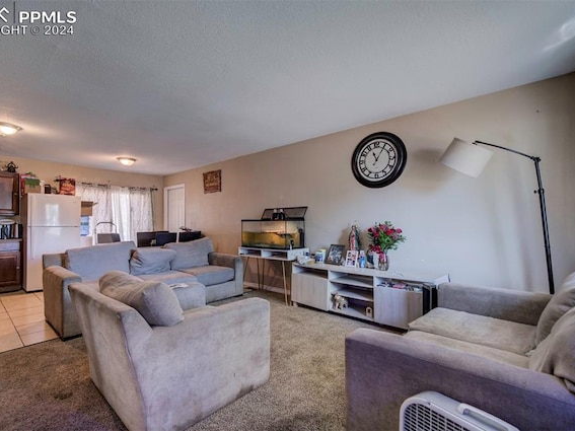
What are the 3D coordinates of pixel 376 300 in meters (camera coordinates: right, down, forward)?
(0.90, 0.87, 2.93)

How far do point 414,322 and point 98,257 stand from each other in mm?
3377

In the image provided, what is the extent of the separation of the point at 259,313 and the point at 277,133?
2621mm

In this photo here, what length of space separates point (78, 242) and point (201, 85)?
4017 millimetres

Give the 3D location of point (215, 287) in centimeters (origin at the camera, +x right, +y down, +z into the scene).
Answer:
(-97, 96, 374)

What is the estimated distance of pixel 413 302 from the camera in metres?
2.71

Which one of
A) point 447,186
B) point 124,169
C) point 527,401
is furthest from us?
point 124,169

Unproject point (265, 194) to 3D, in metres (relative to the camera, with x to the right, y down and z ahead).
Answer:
(-0.37, -0.34, 4.57)

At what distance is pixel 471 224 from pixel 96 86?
3628mm

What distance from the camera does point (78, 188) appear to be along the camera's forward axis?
5467 mm

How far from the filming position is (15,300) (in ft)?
12.5

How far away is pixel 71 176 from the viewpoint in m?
5.42

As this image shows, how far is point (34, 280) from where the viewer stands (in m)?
4.29

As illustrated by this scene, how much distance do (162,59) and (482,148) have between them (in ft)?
8.97

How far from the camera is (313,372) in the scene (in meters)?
2.06

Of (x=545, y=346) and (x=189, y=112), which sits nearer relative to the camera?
(x=545, y=346)

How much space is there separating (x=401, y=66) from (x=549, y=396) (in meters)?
2.13

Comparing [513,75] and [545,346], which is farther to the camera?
[513,75]

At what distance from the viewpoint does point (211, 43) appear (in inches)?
72.2

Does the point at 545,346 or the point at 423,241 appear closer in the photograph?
the point at 545,346

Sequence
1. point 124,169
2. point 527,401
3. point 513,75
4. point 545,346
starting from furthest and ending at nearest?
point 124,169 → point 513,75 → point 545,346 → point 527,401

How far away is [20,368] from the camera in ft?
6.65

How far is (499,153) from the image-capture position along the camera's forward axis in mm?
2679
